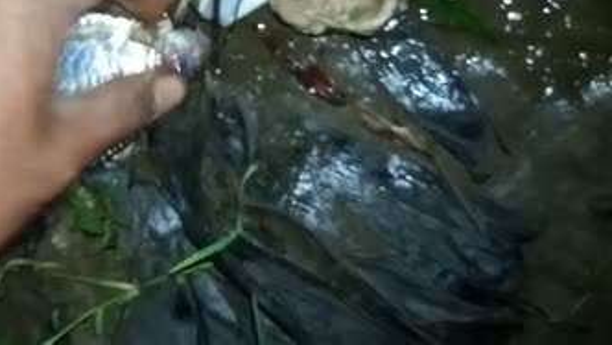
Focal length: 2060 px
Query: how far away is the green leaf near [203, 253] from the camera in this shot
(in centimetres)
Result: 94.1
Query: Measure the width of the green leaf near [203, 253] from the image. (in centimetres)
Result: 0.5
